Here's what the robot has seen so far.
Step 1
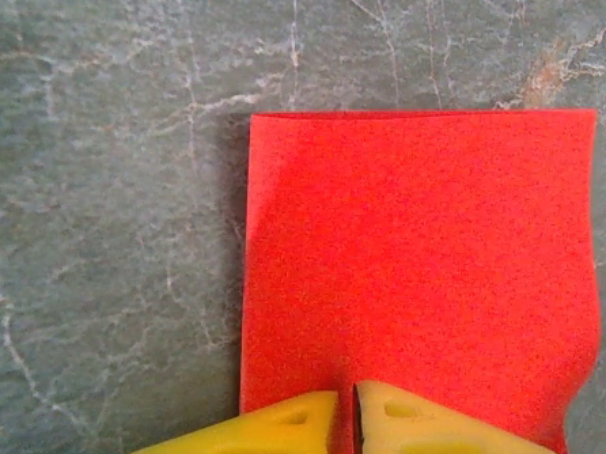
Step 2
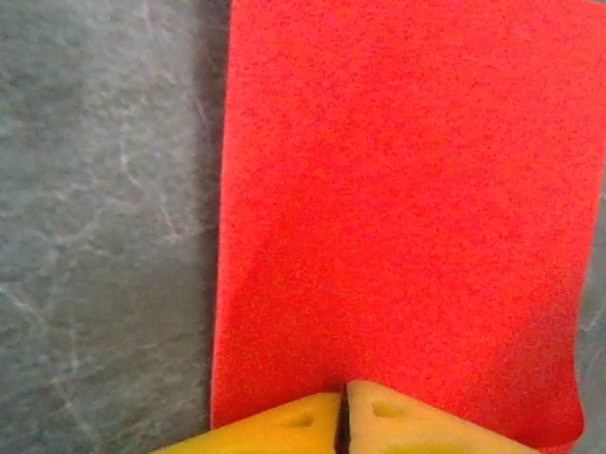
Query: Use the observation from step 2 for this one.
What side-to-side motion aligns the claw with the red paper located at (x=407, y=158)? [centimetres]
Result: Right by 1.1 centimeters.
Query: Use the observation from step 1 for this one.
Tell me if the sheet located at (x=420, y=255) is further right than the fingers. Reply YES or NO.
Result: YES.
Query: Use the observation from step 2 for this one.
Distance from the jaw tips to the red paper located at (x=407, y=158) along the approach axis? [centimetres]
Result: 1.6 centimeters.
